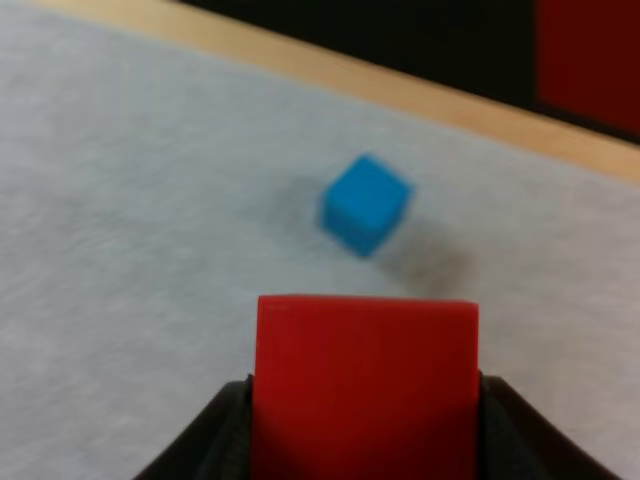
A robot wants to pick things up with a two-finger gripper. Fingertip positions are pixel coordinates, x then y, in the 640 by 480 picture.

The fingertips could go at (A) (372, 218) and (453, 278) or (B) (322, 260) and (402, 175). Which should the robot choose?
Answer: B

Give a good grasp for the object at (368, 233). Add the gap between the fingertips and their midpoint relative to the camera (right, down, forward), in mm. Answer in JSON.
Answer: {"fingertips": [[325, 187], [402, 245]], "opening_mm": 62, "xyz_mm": [23, -21, 383]}

